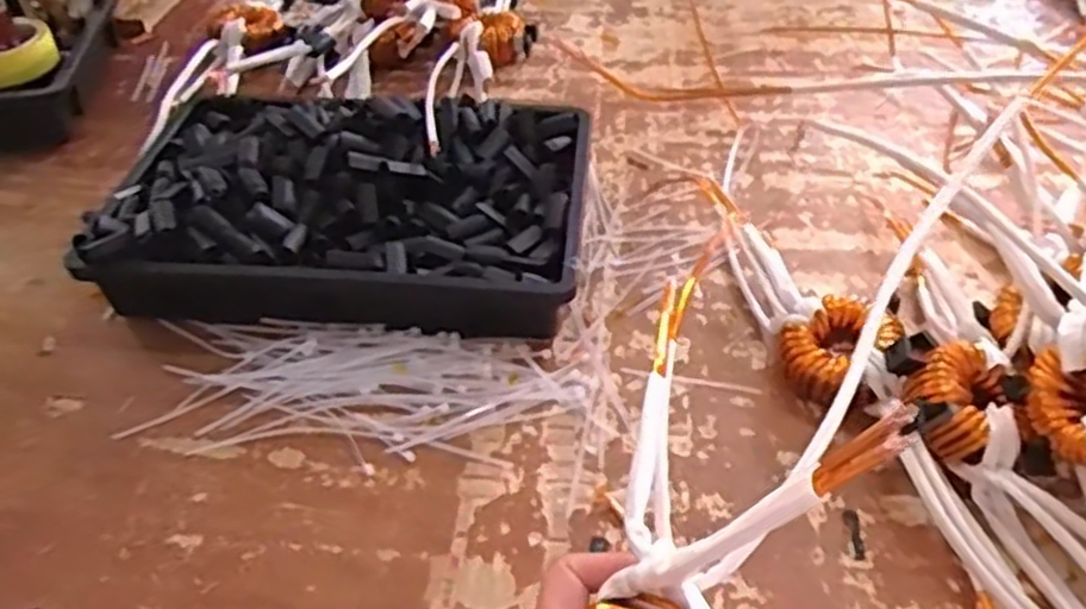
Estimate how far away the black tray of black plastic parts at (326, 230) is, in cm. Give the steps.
Edge pixels: (80, 217), (579, 247)
Physical span ≈ 40.3 cm
Span in pixels = √((579 - 80)² + (247 - 217)²) = 500 px
Focal length ≈ 850 px
Distance = focal length · physical span / span in pixels = 850 · 40.3 / 500 = 68.5 cm
